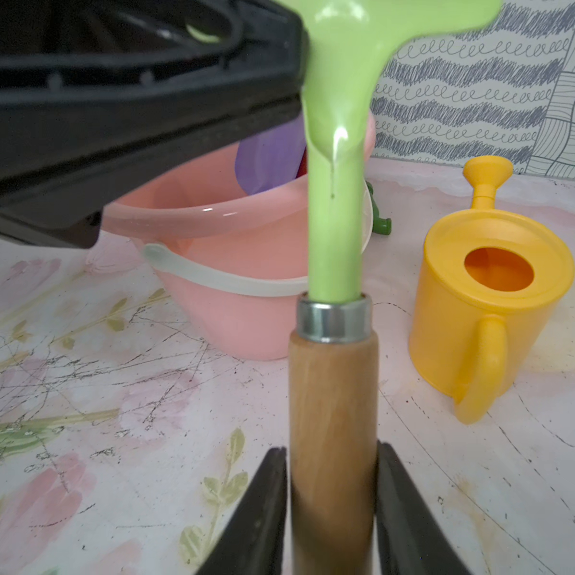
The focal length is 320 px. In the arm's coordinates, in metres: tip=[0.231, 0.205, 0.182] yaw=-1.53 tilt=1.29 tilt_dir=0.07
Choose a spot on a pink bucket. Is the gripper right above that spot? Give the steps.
Pink bucket: pixel (226, 250)
Going straight down, the gripper lands at: (327, 464)
Error right in the image ≈ -0.061 m
Error up in the image ≈ 0.115 m
Image right, in the arm's axes = (cos(yaw), sin(yaw)) = (cos(-1.53), sin(-1.53)) = (0.041, -0.999)
Image up, in the arm's axes = (-sin(yaw), cos(yaw)) = (0.999, 0.041)
Move = error right × image right + error up × image up = -0.061 × (0.041, -0.999) + 0.115 × (0.999, 0.041) = (0.112, 0.066) m
Goal = tip + move = (0.231, 0.205) + (0.112, 0.066) = (0.343, 0.271) m
Distance to move = √(0.112² + 0.066²) = 0.130 m
Lined up (within 0.02 m)? 0.130 ≥ 0.02, so no
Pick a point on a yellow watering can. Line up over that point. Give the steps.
Yellow watering can: pixel (498, 272)
Going straight down, the gripper lands at: (327, 464)
Error right in the image ≈ 0.115 m
Error up in the image ≈ 0.137 m
Image right, in the arm's axes = (cos(yaw), sin(yaw)) = (cos(-1.53), sin(-1.53)) = (0.041, -0.999)
Image up, in the arm's axes = (-sin(yaw), cos(yaw)) = (0.999, 0.041)
Move = error right × image right + error up × image up = 0.115 × (0.041, -0.999) + 0.137 × (0.999, 0.041) = (0.142, -0.109) m
Goal = tip + move = (0.231, 0.205) + (0.142, -0.109) = (0.373, 0.096) m
Distance to move = √(0.142² + (-0.109)²) = 0.179 m
Already lined up (within 0.02 m)? 0.179 ≥ 0.02, so no
